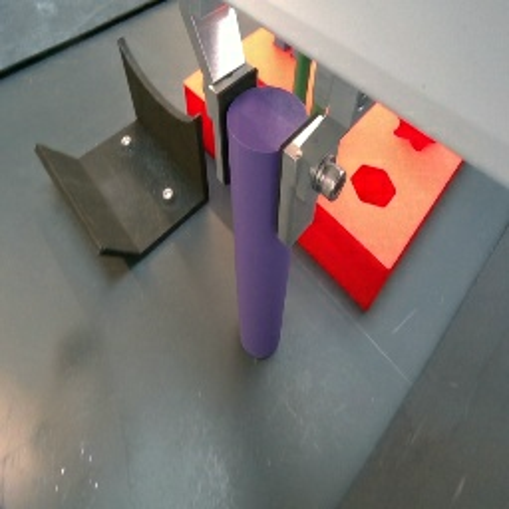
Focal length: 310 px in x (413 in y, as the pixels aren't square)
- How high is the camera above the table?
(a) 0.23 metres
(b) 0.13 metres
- (a)
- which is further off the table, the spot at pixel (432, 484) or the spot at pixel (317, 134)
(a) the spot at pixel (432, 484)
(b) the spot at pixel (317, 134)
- (b)
